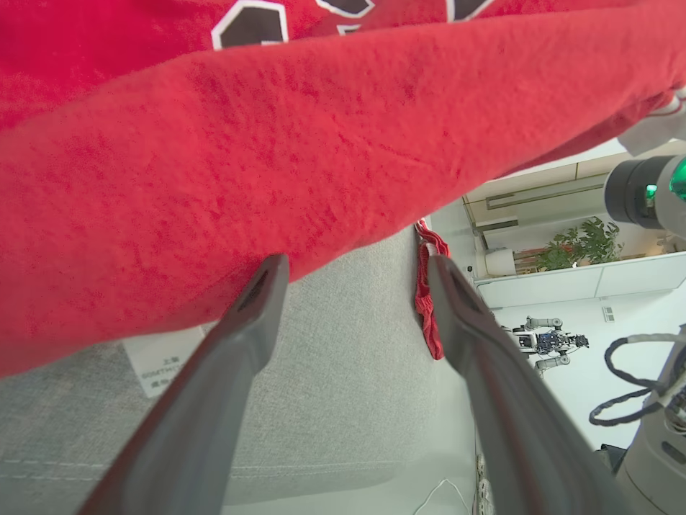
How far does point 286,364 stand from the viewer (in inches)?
9.28

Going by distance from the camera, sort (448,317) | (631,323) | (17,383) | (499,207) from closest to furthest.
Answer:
1. (448,317)
2. (17,383)
3. (631,323)
4. (499,207)

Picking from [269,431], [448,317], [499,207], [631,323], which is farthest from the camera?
[499,207]

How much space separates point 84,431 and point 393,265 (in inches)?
12.01

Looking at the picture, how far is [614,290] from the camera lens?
2846 millimetres

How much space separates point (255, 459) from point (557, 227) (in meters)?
4.121

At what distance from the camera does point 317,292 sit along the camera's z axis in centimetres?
26.5

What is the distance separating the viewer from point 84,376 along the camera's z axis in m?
0.134

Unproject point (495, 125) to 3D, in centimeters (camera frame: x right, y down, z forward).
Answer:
(4.9, -4.2, 11.1)

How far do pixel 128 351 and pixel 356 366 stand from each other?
20.9cm

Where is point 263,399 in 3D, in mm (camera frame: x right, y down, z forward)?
(-49, 88, 220)

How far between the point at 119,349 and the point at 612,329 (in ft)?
11.537

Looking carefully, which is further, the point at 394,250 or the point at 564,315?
the point at 564,315

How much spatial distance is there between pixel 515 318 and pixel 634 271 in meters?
0.971

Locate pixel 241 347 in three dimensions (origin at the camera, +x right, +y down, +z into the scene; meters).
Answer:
(-0.021, 0.019, 0.075)

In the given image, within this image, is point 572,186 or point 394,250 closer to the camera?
point 394,250

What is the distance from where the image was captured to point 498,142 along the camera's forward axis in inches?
4.42

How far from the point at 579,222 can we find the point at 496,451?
423.7 cm

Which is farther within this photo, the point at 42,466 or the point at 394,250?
the point at 394,250

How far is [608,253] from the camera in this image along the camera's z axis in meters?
3.453

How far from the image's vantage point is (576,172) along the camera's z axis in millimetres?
3145

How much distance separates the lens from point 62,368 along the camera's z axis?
128 mm

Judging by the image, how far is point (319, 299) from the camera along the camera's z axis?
0.266 metres
